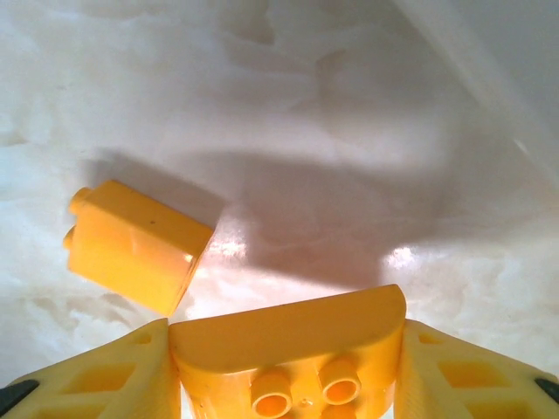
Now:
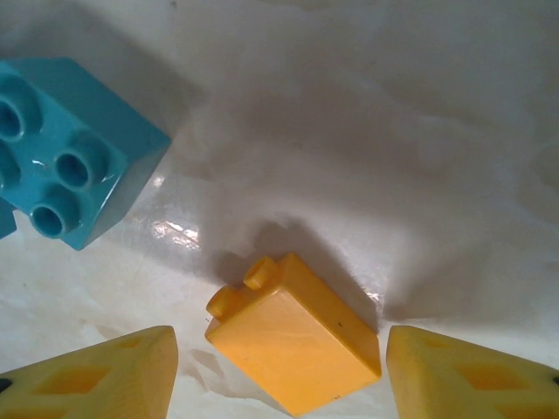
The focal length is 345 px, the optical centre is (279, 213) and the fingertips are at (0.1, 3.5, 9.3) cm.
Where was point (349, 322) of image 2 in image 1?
[163, 217]
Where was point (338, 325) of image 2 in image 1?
[150, 223]
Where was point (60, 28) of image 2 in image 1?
out of view
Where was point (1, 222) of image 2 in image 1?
out of view
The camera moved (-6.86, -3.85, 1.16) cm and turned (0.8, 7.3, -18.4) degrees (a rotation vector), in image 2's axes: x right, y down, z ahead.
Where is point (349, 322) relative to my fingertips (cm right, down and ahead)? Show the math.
In image 1: (163, 217)
Lens distortion: small
Without the rotation = (163, 217) rotated by (-0.8, -7.3, 18.4) degrees = (117, 176)
Disparity in x = 117 - 349 = -232 px
Pixels from centre = 117 - 279 = -162 px
Depth = (focal length · move right - pixels from centre · move ahead) / disparity = (345 · (-6.86) - (-162) · 1.16) / (-232) = (-2366.7 - (-187.92)) / (-232) = -2178.78 / (-232) = 9.4 cm
Right of the camera = (x - centre x) · depth / focal length = (349 - 279) · 9.4 / 345 = 1.9 cm
Down from the camera = (y - centre y) · depth / focal length = (322 - 213) · 9.4 / 345 = 3.0 cm
From the fingertips = (right, down, depth) - fingertips = (1.9, 3.0, 9.4) - (0.1, 3.5, 9.3) = (1.8, -0.5, 0.1) cm
Between the fingers? yes
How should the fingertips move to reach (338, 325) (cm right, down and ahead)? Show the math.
In image 1: (150, 223)
Lens distortion: small
Without the rotation = (150, 223) rotated by (-0.8, -7.3, 18.4) degrees = (101, 178)
Disparity in x = 101 - 338 = -237 px
Pixels from centre = 101 - 279 = -178 px
Depth = (focal length · move right - pixels from centre · move ahead) / disparity = (345 · (-6.86) - (-178) · 1.16) / (-237) = (-2366.7 - (-206.48)) / (-237) = -2160.22 / (-237) = 9.1 cm
Right of the camera = (x - centre x) · depth / focal length = (338 - 279) · 9.1 / 345 = 1.6 cm
Down from the camera = (y - centre y) · depth / focal length = (325 - 213) · 9.1 / 345 = 3.0 cm
From the fingertips = (right, down, depth) - fingertips = (1.6, 3.0, 9.1) - (0.1, 3.5, 9.3) = (1.5, -0.5, -0.2) cm
Between the fingers? yes
